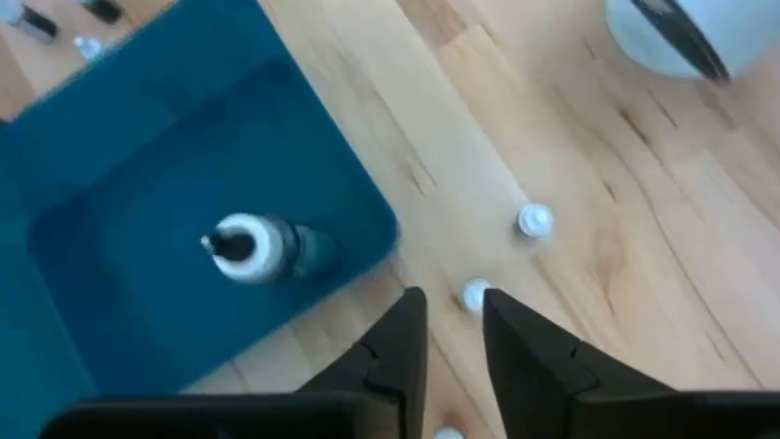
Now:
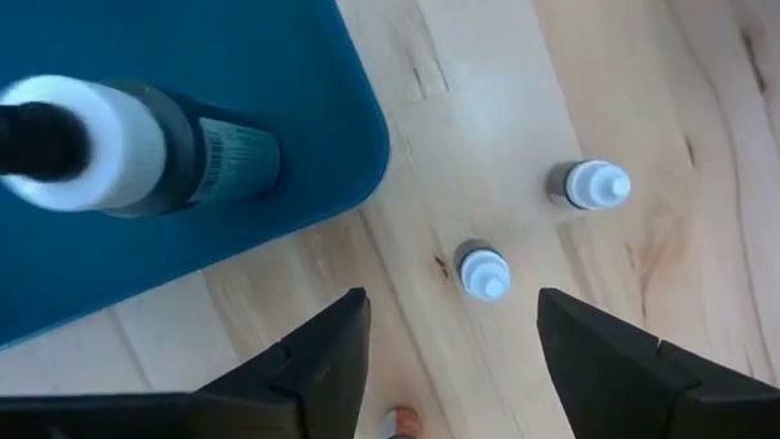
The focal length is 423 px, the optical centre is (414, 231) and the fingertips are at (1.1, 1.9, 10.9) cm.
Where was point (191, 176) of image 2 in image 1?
[293, 255]
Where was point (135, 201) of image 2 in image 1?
[270, 268]
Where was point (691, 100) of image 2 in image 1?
[596, 157]
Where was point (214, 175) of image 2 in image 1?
[303, 255]
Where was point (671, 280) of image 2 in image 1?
[624, 282]
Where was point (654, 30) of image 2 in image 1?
[561, 121]
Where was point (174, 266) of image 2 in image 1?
[283, 314]
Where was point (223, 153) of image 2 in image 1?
[307, 242]
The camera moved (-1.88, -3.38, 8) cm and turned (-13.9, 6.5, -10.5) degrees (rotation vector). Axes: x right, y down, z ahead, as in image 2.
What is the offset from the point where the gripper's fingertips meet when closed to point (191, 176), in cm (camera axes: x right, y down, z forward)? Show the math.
Same point in image 1: (293, 255)
Lens distortion: small
Corrected for the turn = (293, 255) rotated by (13.9, -6.5, 10.5) degrees = (243, 122)
Parallax in y = 122 - 176 = -54 px
Pixels from centre = 122 - 231 = -109 px
Depth = (focal length * move down - pixels from centre * move ahead) / parallax = (423 * (-3.38) - (-109) * 8) / (-54) = (-1429.74 - (-872)) / (-54) = -557.74 / (-54) = 10.3 cm
Right of the camera = (x - centre x) * depth / focal length = (191 - 414) * 10.3 / 423 = -5.4 cm
Down from the camera = (y - centre y) * depth / focal length = (176 - 231) * 10.3 / 423 = -1.3 cm
Offset = (right, down, depth) - fingertips = (-5.4, -1.3, 10.3) - (1.1, 1.9, 10.9) = (-6.5, -3.2, -0.6) cm
Between the fingers? no
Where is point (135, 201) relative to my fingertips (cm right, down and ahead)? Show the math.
Same point in image 1: (270, 268)
Lens distortion: small
Corrected for the turn = (270, 268) rotated by (13.9, -6.5, 10.5) degrees = (216, 131)
Parallax in x = 216 - 135 = 81 px
Pixels from centre = 216 - 414 = -198 px
Depth = (focal length * move right - pixels from centre * move ahead) / parallax = (423 * (-1.88) - (-198) * 8) / 81 = (-795.24 - (-1584)) / 81 = 788.76 / 81 = 9.7 cm
Right of the camera = (x - centre x) * depth / focal length = (135 - 414) * 9.7 / 423 = -6.4 cm
Down from the camera = (y - centre y) * depth / focal length = (201 - 231) * 9.7 / 423 = -0.7 cm
Offset = (right, down, depth) - fingertips = (-6.4, -0.7, 9.7) - (1.1, 1.9, 10.9) = (-7.5, -2.6, -1.2) cm
Between the fingers? no
